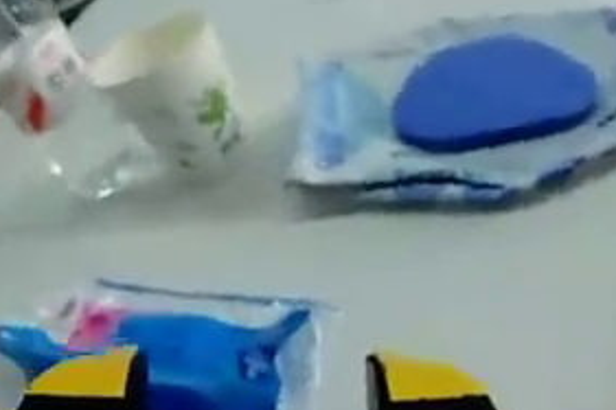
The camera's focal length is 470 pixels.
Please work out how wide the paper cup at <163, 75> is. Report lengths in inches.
2.3 inches

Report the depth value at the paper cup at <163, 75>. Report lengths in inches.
8.6 inches

